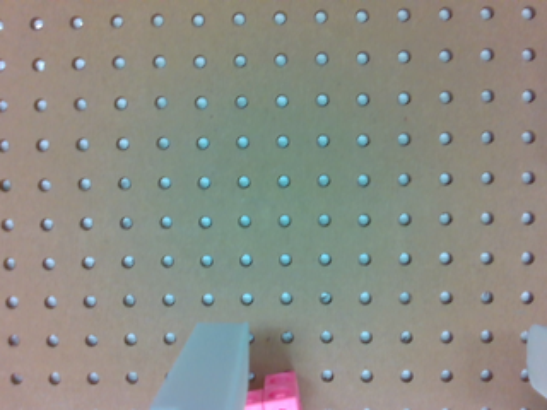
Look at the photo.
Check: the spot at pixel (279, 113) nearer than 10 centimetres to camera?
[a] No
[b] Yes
[a] No
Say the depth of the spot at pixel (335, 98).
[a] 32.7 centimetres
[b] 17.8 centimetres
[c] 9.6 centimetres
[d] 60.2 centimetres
[a] 32.7 centimetres
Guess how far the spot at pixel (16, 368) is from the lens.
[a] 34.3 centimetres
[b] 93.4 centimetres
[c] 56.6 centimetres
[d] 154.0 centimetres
[a] 34.3 centimetres
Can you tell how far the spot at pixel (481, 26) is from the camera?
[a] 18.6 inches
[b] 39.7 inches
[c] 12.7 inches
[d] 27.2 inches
[c] 12.7 inches
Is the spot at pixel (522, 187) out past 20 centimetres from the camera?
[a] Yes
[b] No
[a] Yes
